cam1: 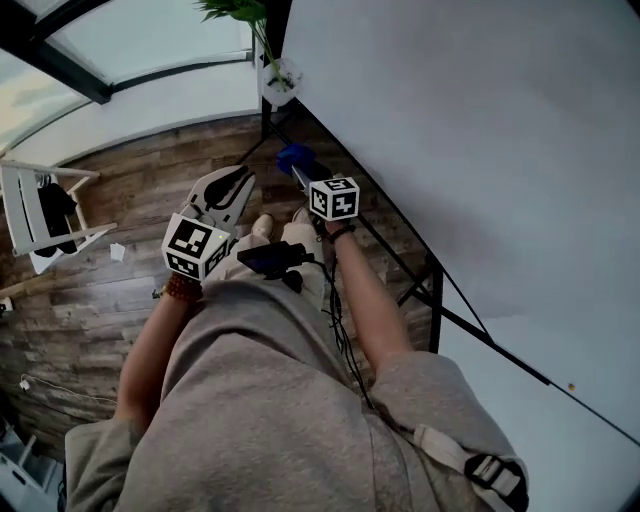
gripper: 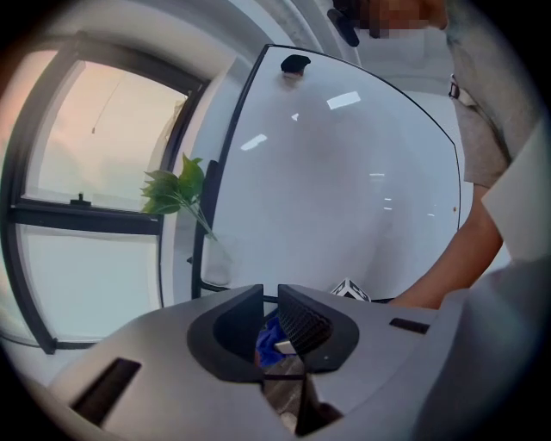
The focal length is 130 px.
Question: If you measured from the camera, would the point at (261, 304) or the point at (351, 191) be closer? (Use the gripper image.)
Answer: the point at (261, 304)

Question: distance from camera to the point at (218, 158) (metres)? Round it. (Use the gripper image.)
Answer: 0.29 m

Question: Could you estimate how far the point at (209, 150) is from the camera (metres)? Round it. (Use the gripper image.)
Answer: 0.37 m

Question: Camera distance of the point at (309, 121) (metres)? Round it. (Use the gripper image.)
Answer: 0.29 m

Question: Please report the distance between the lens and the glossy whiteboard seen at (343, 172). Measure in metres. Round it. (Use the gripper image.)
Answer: 0.31 m

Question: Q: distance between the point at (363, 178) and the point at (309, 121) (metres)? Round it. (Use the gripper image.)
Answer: 0.21 m

